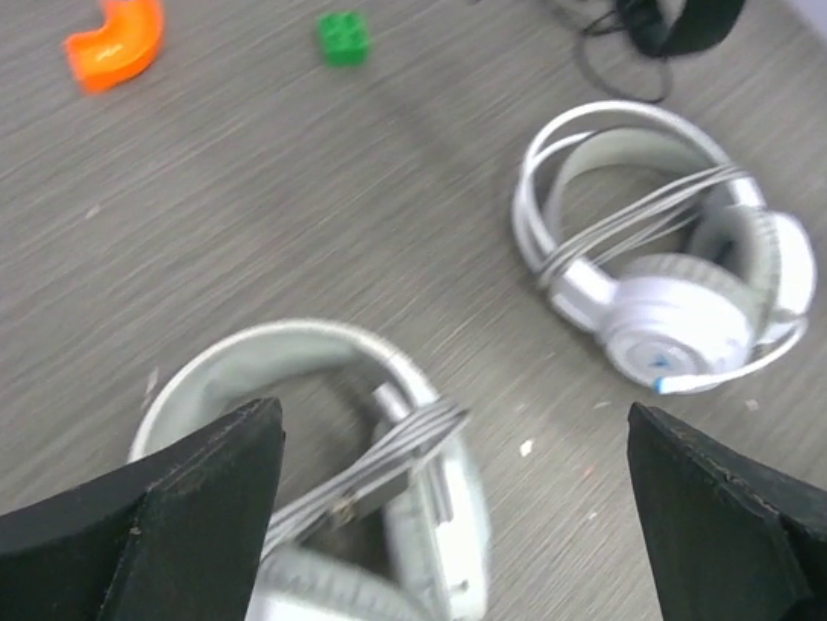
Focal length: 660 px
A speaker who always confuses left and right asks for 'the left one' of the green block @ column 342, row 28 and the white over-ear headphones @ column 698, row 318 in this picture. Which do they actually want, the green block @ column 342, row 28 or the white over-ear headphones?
the white over-ear headphones
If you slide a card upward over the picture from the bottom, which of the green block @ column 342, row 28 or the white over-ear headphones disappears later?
the green block
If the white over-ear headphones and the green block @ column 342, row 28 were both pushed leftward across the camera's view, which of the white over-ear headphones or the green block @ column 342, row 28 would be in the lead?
the green block
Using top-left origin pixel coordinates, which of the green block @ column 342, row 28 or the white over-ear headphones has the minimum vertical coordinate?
the green block
